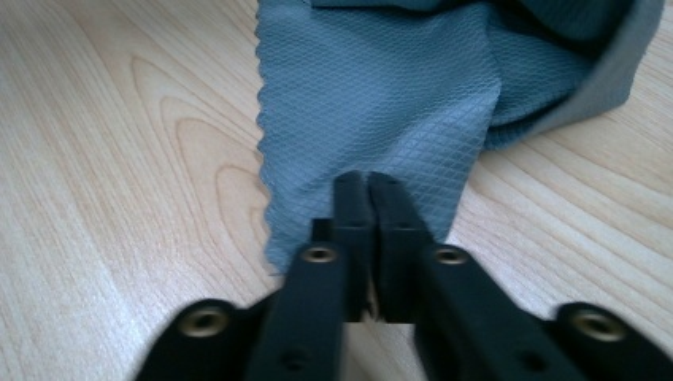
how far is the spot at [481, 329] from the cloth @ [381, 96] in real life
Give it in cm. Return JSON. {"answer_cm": 10.2}
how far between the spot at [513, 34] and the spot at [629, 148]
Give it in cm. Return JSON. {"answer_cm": 6.5}
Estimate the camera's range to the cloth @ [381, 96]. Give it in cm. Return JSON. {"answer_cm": 13.6}
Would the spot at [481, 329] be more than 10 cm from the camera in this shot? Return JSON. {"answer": false}
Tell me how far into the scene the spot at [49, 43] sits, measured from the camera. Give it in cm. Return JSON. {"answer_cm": 15.7}
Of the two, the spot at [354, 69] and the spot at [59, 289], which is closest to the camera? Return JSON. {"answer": "spot at [59, 289]"}
